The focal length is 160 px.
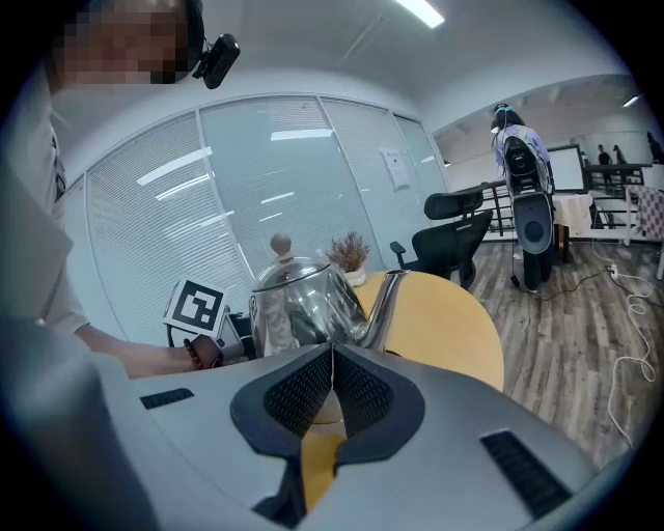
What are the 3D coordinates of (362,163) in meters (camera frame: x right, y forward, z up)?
(0.277, 1.324, 0.988)

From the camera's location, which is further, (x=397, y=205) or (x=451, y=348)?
(x=397, y=205)

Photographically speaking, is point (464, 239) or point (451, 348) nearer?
point (451, 348)

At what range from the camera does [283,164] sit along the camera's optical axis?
1.00 meters

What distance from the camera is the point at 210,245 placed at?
32.44 inches

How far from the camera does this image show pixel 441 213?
64.0 cm

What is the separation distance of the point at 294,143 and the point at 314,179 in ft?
1.15

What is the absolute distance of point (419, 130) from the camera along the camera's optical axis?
1.89 m

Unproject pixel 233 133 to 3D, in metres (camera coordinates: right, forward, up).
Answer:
(-0.723, 0.818, 0.973)

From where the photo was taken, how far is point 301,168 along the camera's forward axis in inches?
42.00

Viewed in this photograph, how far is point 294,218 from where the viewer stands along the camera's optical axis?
1.06 metres

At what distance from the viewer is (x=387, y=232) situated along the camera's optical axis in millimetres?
1472

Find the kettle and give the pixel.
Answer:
[295,302]

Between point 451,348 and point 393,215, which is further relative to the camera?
point 393,215

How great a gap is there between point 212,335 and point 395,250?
1.27m

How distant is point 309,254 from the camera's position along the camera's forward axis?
1120 mm

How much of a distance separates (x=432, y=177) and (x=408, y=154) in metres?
0.58

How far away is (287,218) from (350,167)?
75.4 centimetres
